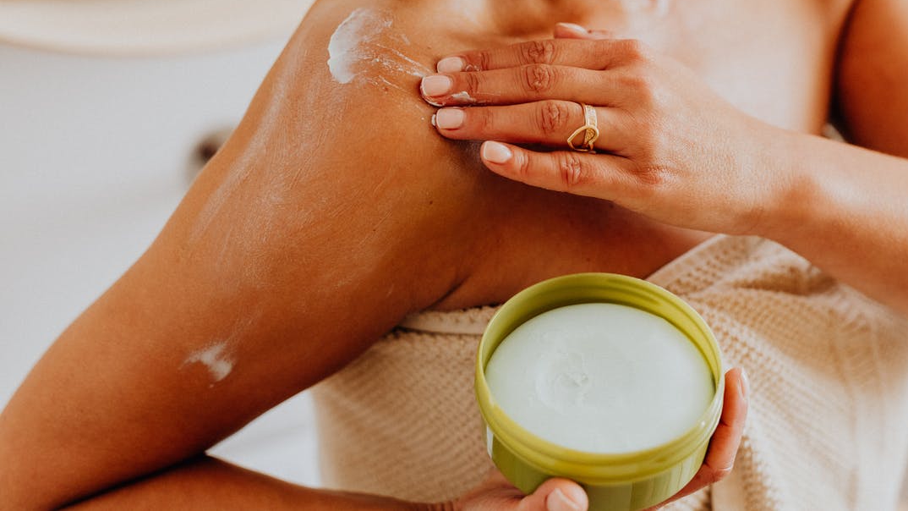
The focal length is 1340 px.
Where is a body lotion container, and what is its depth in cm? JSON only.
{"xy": [590, 466], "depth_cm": 53.7}
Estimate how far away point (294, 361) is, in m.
0.639
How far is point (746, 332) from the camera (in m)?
0.702
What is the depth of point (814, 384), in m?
0.741
